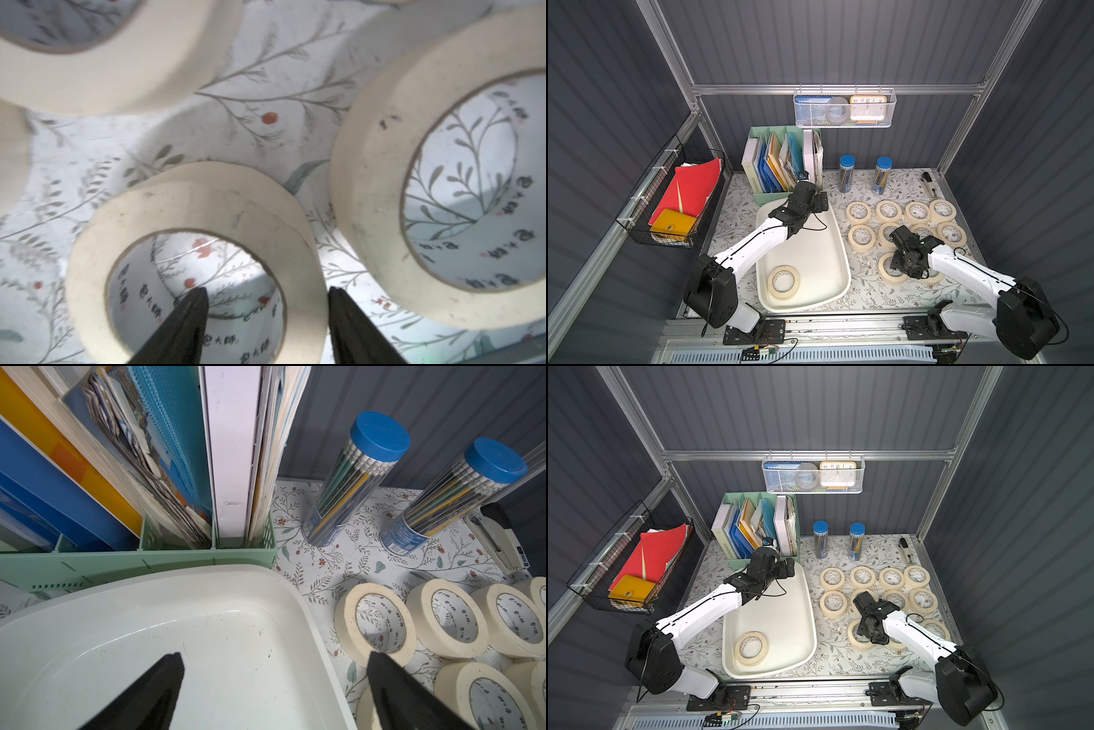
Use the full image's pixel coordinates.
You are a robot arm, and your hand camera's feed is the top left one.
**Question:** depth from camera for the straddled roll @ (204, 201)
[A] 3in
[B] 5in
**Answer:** A

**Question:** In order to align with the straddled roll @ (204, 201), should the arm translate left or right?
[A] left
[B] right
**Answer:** A

